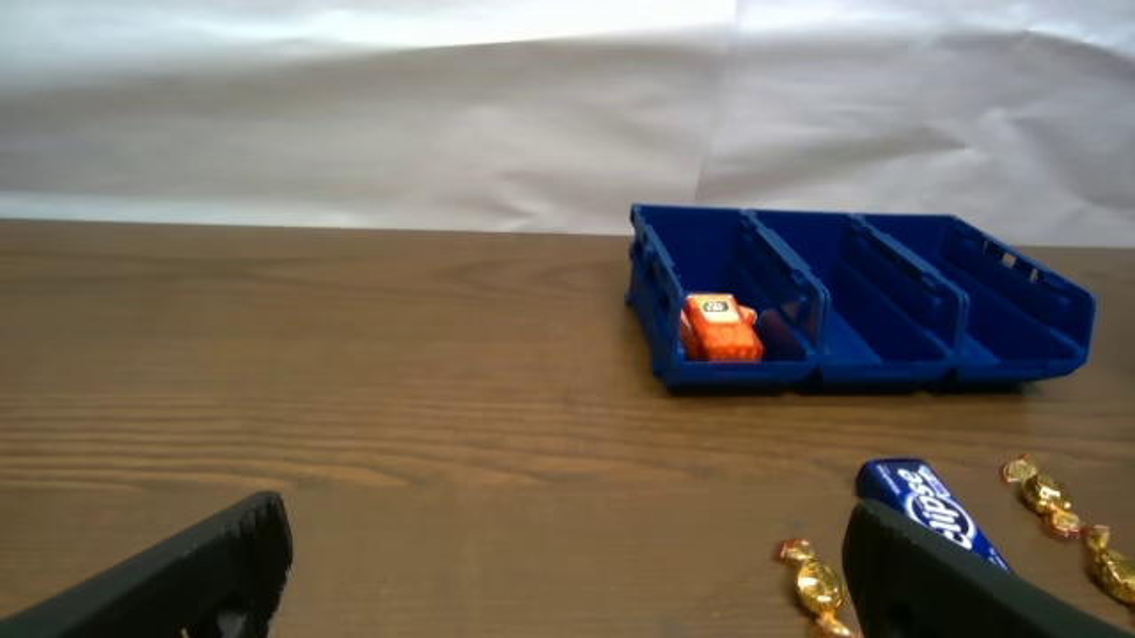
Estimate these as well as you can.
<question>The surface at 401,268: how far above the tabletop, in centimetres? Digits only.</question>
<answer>0.0</answer>
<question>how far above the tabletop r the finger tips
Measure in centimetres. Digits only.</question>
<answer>16.8</answer>
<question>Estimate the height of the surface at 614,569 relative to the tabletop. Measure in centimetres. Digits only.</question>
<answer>0.0</answer>
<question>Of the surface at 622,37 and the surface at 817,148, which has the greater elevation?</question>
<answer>surface at 622,37</answer>
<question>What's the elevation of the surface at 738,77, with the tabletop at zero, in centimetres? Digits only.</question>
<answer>17.0</answer>
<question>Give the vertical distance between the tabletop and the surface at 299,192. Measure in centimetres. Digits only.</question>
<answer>3.6</answer>
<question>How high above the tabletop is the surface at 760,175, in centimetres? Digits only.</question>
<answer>7.5</answer>
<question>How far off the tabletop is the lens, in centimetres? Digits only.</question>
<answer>24.9</answer>
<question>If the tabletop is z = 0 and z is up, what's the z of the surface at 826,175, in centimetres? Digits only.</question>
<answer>7.8</answer>
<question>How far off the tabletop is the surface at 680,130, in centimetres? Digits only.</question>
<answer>11.7</answer>
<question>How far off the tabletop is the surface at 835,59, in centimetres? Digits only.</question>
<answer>19.1</answer>
